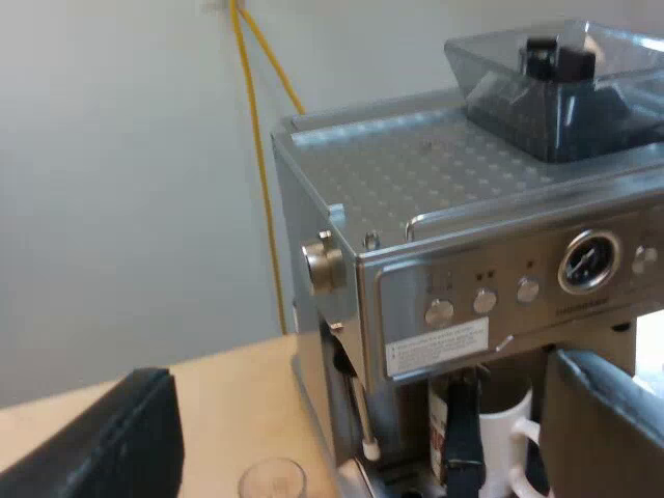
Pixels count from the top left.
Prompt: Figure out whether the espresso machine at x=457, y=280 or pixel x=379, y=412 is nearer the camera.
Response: The espresso machine at x=457, y=280 is the nearer one.

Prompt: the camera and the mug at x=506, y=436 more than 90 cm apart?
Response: no

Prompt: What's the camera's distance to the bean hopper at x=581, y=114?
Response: Roughly 41.6 cm from the viewpoint.

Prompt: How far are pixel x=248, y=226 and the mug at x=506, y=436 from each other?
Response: The distance is about 83.2 cm.

